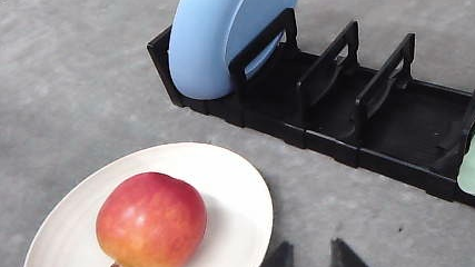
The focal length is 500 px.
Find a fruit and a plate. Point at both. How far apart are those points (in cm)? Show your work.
Fruit: pixel (151, 224), depth ≈ 36.4 cm
Plate: pixel (213, 195), depth ≈ 45.1 cm
Gap across the image ≈ 2.9 cm
Depth gap = 45.1 − 36.4 = 8.7 cm
Total distance = √(gap across the image² + depth gap²) = √(2.9² + 8.7²) = 9.2 cm
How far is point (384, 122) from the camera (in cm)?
48.4
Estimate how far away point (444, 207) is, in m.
0.414
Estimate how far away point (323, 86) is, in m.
0.501
